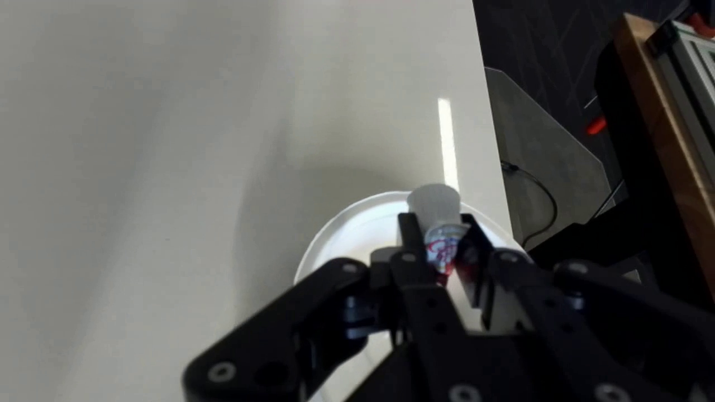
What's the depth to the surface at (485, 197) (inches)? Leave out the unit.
13
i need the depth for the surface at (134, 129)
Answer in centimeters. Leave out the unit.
28
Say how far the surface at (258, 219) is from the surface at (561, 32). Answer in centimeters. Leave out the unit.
239
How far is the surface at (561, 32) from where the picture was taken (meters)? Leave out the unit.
2.17
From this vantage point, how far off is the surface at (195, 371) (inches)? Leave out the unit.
3
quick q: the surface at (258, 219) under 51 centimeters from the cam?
yes
